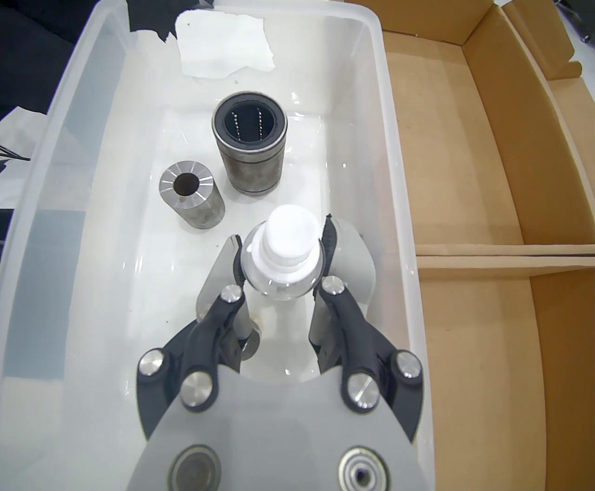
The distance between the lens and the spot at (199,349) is 2.6 inches.
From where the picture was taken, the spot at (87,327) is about 5.8 inches away.
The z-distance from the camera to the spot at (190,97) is 8.5 inches.
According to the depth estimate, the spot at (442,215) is 8.7 inches from the camera.
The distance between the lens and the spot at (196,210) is 6.2 inches.
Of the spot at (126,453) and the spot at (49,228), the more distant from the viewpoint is the spot at (126,453).
